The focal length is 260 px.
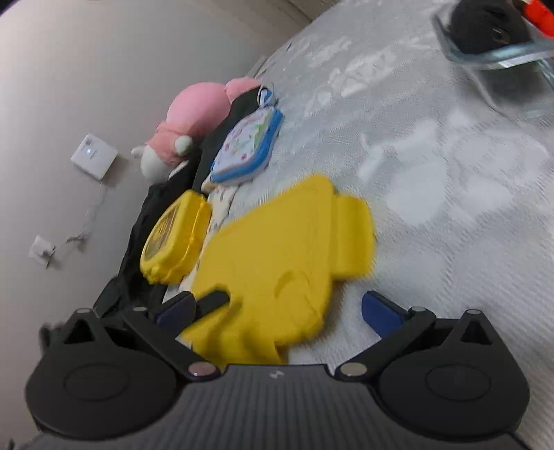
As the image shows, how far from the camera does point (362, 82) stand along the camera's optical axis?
27.2cm

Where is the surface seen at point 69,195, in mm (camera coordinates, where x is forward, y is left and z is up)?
(707, 759, 140)

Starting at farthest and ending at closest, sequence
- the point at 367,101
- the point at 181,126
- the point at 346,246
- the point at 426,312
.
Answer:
the point at 181,126 > the point at 367,101 > the point at 346,246 > the point at 426,312

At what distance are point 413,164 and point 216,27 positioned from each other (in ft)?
4.861

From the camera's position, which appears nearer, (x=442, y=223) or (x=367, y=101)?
(x=442, y=223)

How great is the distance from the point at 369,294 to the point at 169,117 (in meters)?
0.849

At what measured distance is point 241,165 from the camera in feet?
1.236

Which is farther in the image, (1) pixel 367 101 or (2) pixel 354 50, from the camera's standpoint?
(2) pixel 354 50

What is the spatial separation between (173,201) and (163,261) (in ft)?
0.714

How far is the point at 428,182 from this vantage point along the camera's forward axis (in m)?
0.143

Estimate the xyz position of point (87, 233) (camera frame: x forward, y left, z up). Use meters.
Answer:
(0.756, 0.693, 0.001)

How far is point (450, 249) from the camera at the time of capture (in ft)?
0.374

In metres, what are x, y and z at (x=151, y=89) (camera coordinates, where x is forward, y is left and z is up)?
(0.886, 0.541, 0.620)

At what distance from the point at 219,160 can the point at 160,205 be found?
22.5cm

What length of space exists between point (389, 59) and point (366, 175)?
0.198 metres

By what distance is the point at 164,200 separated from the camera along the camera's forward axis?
1.833 feet

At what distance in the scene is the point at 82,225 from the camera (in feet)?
2.439

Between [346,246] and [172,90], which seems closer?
[346,246]

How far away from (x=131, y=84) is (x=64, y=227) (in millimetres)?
646

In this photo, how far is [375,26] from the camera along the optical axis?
13.57 inches

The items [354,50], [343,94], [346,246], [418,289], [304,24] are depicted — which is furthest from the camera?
[304,24]

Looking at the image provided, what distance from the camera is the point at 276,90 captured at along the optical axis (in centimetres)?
61.5

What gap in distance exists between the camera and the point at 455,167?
0.422 feet
